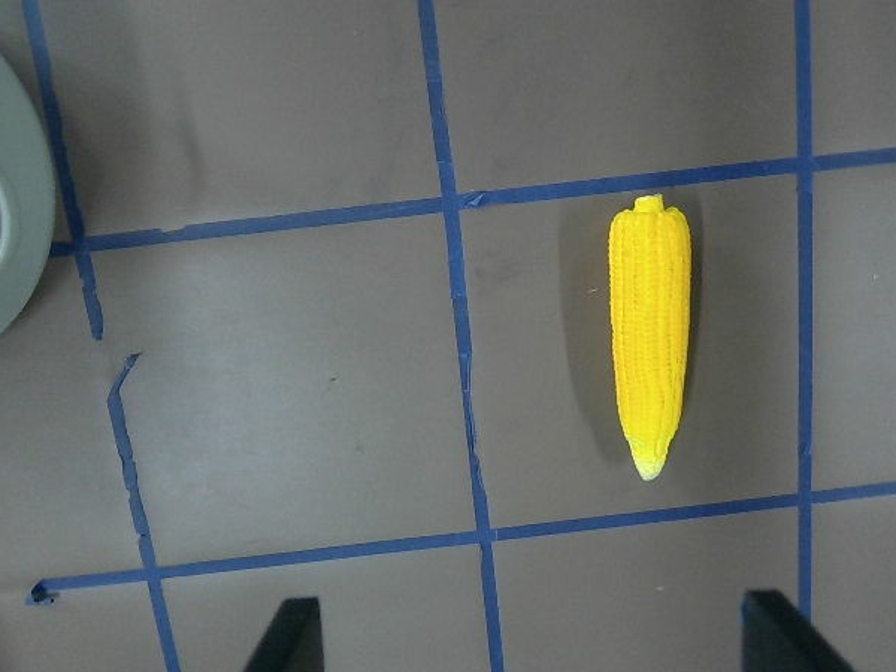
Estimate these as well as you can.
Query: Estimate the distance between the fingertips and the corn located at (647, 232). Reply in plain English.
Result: Estimated at 30.8 centimeters.
